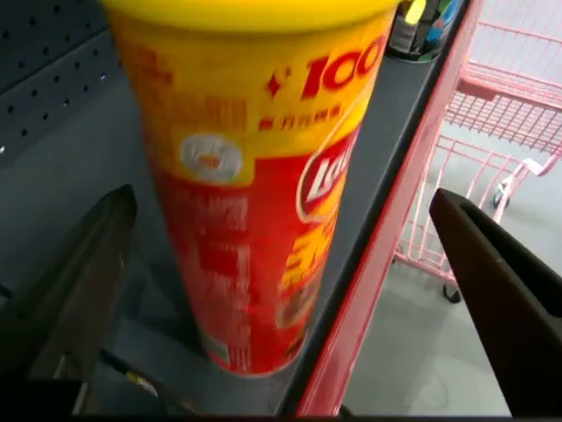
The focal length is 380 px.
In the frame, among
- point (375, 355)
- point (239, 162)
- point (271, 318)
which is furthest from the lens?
point (375, 355)

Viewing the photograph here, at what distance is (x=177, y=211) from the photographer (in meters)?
0.12

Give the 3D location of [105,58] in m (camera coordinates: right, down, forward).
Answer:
(-0.172, -0.150, 0.368)

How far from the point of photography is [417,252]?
1.37 meters

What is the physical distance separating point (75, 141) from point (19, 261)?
0.418 feet

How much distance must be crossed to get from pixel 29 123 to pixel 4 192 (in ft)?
0.21

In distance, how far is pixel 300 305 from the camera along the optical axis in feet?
0.55

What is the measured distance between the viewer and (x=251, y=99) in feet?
0.27

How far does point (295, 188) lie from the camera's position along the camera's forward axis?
106 mm

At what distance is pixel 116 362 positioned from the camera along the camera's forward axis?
0.22m

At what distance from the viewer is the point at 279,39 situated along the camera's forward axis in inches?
2.82

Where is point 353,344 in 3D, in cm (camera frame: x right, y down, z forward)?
(4.7, 8.7, 25.2)

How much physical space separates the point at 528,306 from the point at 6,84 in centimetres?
35.8

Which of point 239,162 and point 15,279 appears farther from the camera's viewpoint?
point 15,279

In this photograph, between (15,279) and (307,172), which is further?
(15,279)

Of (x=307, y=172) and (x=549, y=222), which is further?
(x=549, y=222)

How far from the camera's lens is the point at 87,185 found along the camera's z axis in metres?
0.30

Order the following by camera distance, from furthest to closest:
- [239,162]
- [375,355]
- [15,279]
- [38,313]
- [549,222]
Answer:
[549,222], [375,355], [15,279], [239,162], [38,313]

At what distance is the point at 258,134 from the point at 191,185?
28 millimetres

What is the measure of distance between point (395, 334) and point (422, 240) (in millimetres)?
371

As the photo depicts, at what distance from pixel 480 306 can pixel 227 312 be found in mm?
93

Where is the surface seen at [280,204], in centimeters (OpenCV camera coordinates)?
(0.0, -0.2, 10.9)

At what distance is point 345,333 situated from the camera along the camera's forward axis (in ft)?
0.81
